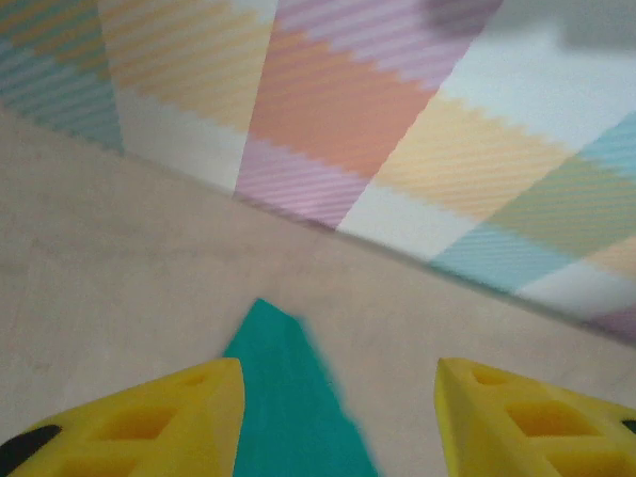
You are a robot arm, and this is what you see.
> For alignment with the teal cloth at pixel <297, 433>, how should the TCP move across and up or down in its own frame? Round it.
3cm to the left, then 17cm down
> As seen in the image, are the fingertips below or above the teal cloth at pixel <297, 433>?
above
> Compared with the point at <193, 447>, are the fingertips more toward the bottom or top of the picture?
top
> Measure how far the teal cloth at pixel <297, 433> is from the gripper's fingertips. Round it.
21cm
